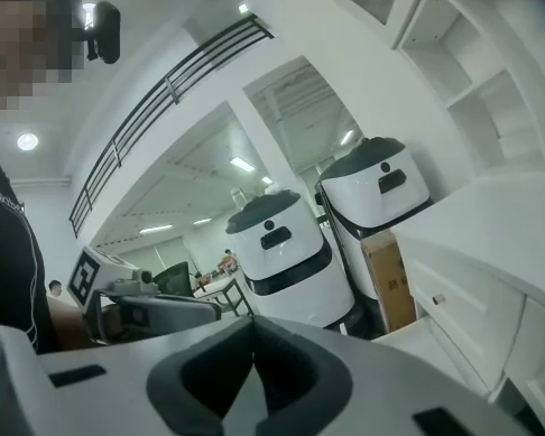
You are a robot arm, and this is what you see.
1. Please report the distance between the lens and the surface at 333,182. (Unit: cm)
Approximately 91.6 centimeters
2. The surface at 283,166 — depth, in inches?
Approximately 64.0 inches
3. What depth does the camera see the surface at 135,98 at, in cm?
Approximately 213.8 centimeters
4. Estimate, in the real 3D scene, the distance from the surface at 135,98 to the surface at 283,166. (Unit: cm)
Approximately 303.3 centimeters
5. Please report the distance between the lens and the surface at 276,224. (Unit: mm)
Approximately 883 millimeters
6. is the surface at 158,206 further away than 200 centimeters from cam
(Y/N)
Y
